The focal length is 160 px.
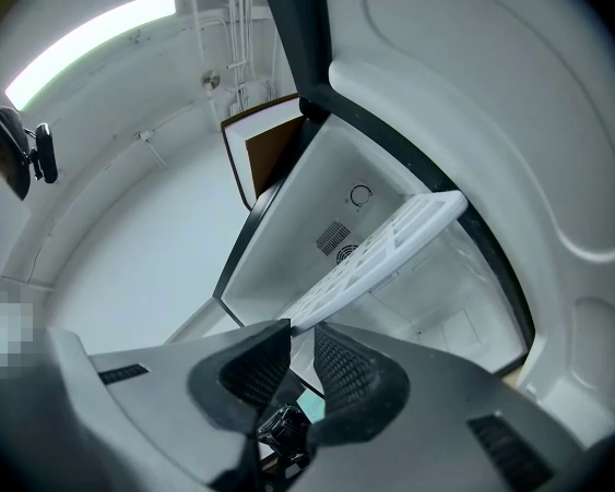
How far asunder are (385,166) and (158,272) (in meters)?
1.648

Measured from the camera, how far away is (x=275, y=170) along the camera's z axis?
0.173 m

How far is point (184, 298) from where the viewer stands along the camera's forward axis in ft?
3.538

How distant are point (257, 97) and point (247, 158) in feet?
8.088

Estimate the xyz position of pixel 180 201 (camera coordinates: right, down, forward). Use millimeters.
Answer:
(-1210, -423, 1305)

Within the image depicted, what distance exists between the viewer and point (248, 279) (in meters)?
0.334

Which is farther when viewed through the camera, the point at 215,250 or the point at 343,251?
the point at 215,250

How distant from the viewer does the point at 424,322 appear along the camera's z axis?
1.114 ft

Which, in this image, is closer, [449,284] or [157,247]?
[449,284]

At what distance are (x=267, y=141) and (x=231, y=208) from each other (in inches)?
55.71

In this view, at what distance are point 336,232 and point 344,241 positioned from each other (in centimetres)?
2.8

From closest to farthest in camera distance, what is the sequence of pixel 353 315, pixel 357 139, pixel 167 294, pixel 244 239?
1. pixel 357 139
2. pixel 244 239
3. pixel 353 315
4. pixel 167 294

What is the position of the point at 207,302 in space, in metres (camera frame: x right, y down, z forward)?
(-0.766, 0.439, 1.109)

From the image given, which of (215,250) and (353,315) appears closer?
(353,315)

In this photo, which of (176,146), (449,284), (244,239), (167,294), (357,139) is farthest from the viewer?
(176,146)

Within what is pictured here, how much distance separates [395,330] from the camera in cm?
38.9

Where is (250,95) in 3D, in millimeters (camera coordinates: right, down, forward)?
(-707, -1888, 1548)

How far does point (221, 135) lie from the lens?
1624 mm

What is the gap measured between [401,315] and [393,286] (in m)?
0.092

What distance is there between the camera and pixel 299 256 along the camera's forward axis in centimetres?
44.8

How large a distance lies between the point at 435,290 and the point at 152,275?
1.772 metres

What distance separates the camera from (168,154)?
1382 millimetres

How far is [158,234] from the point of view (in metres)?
1.176
